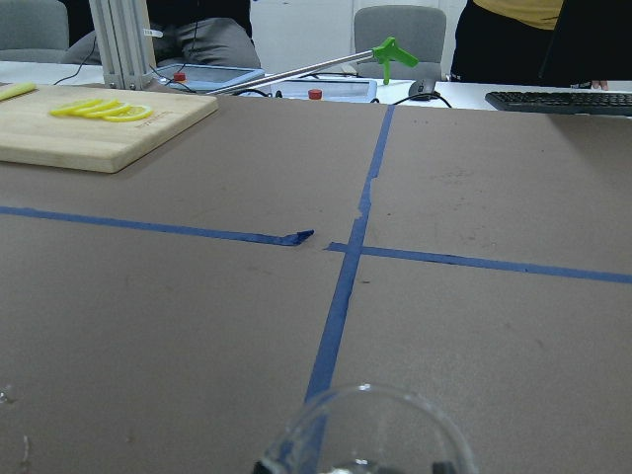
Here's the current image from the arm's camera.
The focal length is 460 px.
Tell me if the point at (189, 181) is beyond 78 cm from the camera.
no
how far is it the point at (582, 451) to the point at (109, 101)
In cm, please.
57.0 cm
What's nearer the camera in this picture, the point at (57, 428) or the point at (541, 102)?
the point at (57, 428)
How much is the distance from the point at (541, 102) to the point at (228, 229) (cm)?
92.6 cm
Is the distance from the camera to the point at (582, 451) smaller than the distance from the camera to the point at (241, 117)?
yes
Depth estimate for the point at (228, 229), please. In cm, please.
34.5 cm
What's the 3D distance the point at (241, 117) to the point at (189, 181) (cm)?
20.9 cm
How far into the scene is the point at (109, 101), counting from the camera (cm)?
55.0 cm
